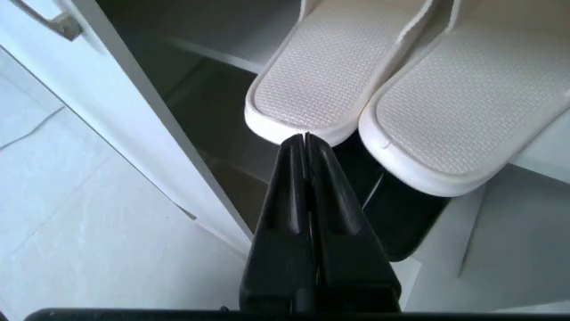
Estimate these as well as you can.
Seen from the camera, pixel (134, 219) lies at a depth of 0.840m.
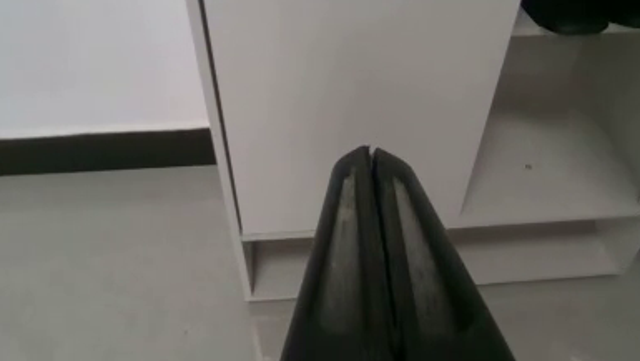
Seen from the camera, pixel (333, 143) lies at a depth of 0.520m.
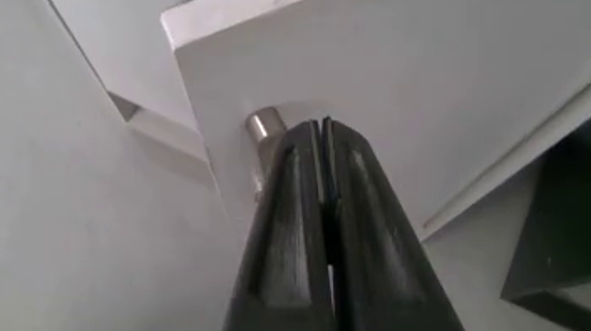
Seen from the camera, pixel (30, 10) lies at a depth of 1.068m.
